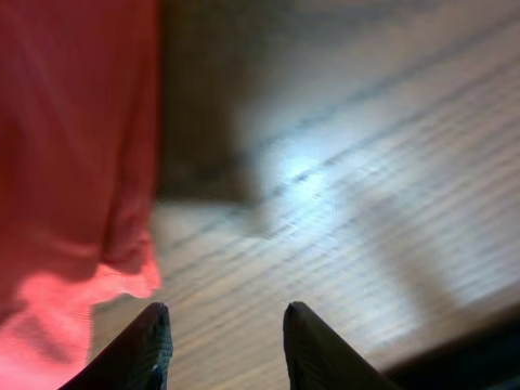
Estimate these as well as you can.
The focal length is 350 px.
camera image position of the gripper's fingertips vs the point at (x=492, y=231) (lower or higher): Lower.
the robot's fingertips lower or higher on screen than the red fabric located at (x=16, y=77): Lower.
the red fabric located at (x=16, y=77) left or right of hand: Left.
